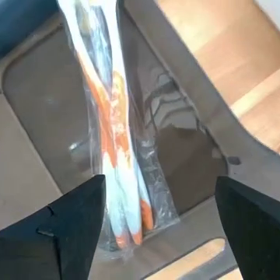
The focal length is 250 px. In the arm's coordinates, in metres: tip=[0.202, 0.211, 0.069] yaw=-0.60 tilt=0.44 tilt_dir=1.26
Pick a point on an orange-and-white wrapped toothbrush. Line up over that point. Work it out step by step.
Orange-and-white wrapped toothbrush: at (119, 146)
Spot straight below the gripper: (165, 175)
Gap right in the picture ≈ -0.026 m
Gap up in the picture ≈ 0.020 m
Picture right, in the arm's axes = (cos(yaw), sin(yaw)) = (cos(-0.60), sin(-0.60)) = (0.825, -0.565)
Picture up, in the arm's axes = (-sin(yaw), cos(yaw)) = (0.565, 0.825)
Move = gap right × picture right + gap up × picture up = -0.026 × (0.825, -0.565) + 0.020 × (0.565, 0.825) = (-0.010, 0.031) m
Target = tip + move = (0.202, 0.211) + (-0.010, 0.031) = (0.192, 0.242) m
Distance to move = √((-0.010)² + 0.031²) = 0.033 m
Lined up before moving (within 0.02 m)? 0.033 ≥ 0.02, so no
